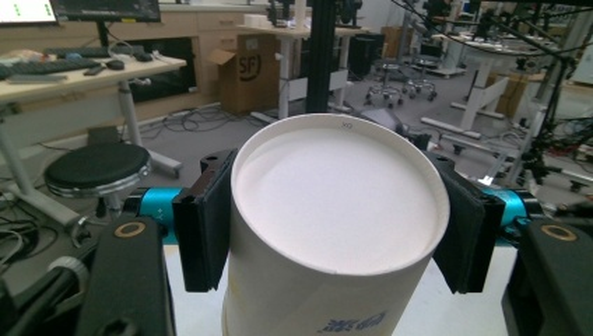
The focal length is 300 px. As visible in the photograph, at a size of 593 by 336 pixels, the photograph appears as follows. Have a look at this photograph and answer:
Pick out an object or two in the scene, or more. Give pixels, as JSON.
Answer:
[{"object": "white paper cup", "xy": [336, 231]}]

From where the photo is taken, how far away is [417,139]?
1907mm

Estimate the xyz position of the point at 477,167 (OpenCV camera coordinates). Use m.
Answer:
(1.211, -0.002, 2.020)

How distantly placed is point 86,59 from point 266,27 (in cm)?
123.8

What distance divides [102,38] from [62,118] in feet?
1.572

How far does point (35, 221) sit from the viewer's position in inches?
53.68

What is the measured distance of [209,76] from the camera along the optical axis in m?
2.761

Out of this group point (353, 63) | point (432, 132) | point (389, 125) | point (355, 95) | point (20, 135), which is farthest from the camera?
point (353, 63)

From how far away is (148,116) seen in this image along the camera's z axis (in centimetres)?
250.0

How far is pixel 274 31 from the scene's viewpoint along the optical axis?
6.694 ft

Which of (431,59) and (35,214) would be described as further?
(431,59)

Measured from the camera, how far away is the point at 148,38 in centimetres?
228.0

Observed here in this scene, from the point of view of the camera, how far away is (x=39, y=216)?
1.395 metres

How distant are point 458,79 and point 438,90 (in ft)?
3.032

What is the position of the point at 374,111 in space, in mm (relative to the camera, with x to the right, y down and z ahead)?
(533, -387, 2091)

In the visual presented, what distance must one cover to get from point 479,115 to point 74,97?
3267 mm

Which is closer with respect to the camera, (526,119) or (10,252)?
(10,252)

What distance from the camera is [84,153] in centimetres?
107.8
